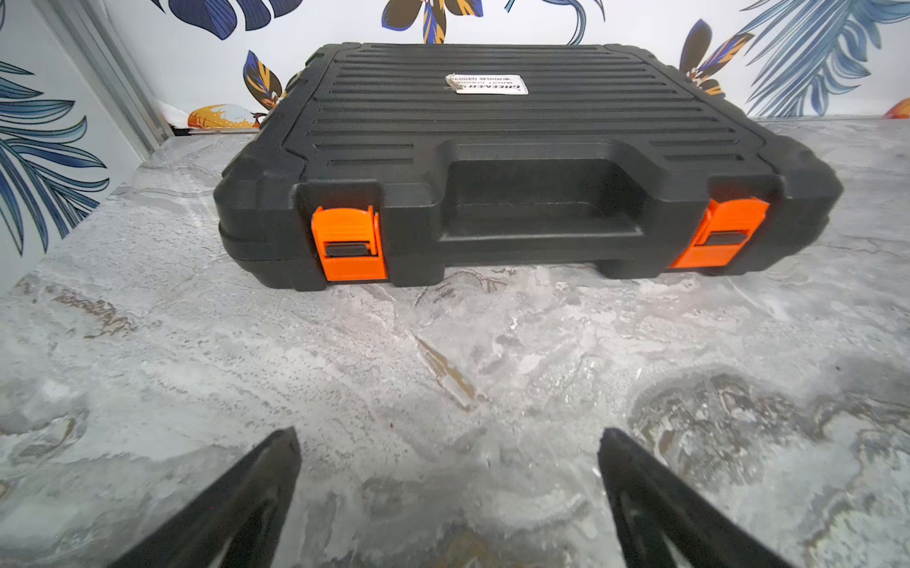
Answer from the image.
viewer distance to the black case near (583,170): 204 mm
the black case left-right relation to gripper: right
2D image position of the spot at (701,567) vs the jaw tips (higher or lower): lower
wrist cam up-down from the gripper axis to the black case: up: 49 mm
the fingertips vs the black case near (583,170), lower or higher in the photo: lower
